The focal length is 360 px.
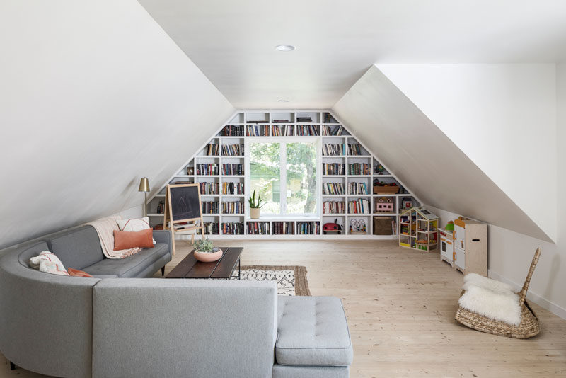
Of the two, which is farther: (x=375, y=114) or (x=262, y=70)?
(x=375, y=114)

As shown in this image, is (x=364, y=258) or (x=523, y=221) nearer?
(x=523, y=221)

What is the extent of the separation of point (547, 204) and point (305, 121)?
13.9ft

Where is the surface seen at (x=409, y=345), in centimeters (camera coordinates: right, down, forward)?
(98, 121, 282)

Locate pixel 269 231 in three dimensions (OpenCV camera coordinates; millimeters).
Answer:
(-245, 800, 6801)

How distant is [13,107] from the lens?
2.09m

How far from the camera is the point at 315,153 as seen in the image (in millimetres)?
7133

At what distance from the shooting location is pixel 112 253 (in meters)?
4.12

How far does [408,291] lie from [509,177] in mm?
1562

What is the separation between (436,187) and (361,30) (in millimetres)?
3143

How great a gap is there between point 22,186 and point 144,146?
5.22 ft

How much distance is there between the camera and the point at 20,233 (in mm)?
3473

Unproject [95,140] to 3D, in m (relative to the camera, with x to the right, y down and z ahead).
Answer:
(-1.64, -0.42, 3.19)

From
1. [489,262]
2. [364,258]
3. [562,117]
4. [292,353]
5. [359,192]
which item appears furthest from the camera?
[359,192]

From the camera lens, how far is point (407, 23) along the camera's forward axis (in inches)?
101

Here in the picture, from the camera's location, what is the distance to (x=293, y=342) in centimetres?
206

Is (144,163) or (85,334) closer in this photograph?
(85,334)

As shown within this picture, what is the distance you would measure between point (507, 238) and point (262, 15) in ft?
11.7

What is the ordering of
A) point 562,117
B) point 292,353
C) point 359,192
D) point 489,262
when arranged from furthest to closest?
point 359,192
point 489,262
point 562,117
point 292,353

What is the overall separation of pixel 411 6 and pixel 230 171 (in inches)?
196

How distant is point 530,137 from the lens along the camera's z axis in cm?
345

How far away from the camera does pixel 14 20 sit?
5.51 feet

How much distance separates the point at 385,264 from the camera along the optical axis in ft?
16.8
